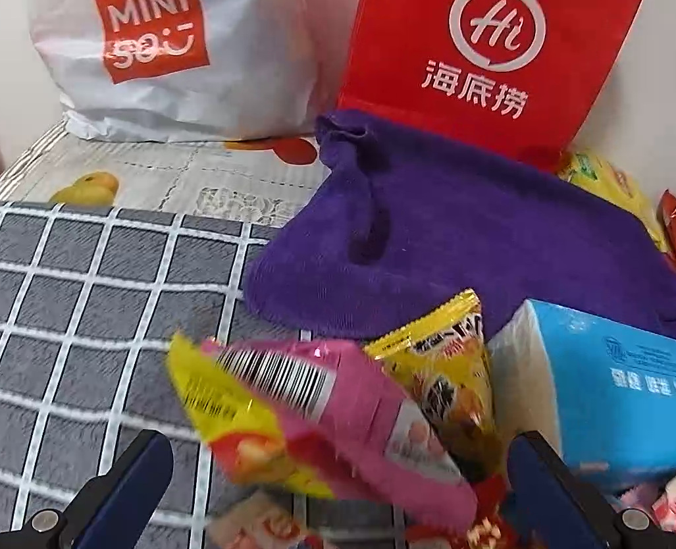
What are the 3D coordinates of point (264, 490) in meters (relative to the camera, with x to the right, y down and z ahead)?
(-0.030, 0.088, 0.148)

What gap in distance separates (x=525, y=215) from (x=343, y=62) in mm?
241

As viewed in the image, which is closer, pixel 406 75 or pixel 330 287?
pixel 330 287

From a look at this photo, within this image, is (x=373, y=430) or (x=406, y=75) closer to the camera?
(x=373, y=430)

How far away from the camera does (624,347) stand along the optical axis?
167 mm

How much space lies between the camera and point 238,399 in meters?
0.11

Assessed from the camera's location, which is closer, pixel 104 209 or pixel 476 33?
pixel 104 209

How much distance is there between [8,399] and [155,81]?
25.1 centimetres

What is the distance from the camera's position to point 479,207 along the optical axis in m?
0.33

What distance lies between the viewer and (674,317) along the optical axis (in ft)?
0.89

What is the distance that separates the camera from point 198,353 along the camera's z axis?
0.10m

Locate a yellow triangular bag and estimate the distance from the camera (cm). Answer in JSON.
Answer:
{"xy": [447, 375], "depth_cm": 14.9}

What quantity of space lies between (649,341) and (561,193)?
0.22m

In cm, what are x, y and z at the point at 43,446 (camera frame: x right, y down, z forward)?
(-13.2, 7.2, 13.3)

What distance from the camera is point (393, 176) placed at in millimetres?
335

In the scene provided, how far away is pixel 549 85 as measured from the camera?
0.983 ft

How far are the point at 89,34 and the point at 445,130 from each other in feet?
1.05

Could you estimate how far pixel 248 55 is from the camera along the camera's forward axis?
0.27 meters
